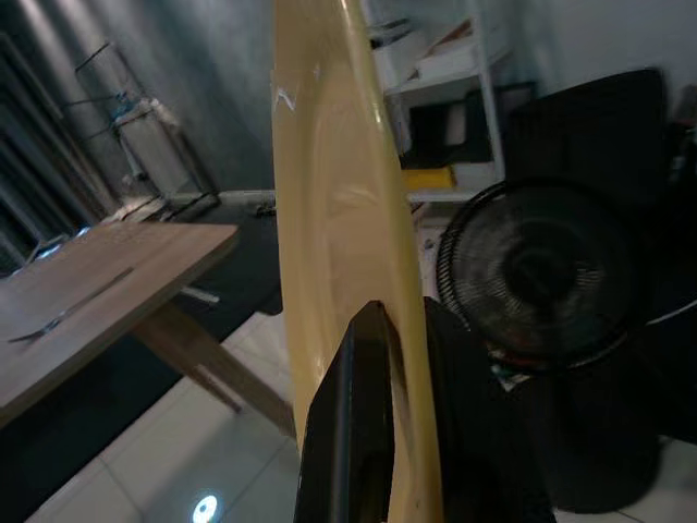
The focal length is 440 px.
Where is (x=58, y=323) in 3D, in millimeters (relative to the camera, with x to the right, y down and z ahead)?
(-368, 86, 563)

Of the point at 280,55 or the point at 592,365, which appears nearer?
the point at 280,55

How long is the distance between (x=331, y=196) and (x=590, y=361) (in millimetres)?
663

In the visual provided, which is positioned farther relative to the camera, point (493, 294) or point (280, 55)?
point (493, 294)

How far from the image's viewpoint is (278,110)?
178mm

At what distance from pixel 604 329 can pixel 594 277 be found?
0.083 metres

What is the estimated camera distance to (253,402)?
0.782 meters

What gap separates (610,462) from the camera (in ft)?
2.720

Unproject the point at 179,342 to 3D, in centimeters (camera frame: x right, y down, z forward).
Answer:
(-26.0, 13.4, 68.4)

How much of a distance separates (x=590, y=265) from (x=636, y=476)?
446 mm

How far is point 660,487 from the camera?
31.16 inches

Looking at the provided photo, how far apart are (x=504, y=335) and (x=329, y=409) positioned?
71.6 centimetres

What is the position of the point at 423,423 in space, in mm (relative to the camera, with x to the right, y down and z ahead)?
(12, 26, 68)

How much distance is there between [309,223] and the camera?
177 millimetres

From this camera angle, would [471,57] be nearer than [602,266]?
No

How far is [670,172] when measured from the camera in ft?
3.286

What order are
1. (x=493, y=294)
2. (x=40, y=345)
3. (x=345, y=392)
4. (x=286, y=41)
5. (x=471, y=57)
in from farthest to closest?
1. (x=471, y=57)
2. (x=493, y=294)
3. (x=40, y=345)
4. (x=286, y=41)
5. (x=345, y=392)

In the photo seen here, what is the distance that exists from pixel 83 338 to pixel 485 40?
121.3 centimetres

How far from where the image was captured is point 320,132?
15.0cm

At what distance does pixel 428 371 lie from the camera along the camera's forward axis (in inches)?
2.86

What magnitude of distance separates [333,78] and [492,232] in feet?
1.952

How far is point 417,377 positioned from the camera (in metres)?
0.071

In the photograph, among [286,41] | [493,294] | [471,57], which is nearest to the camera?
[286,41]
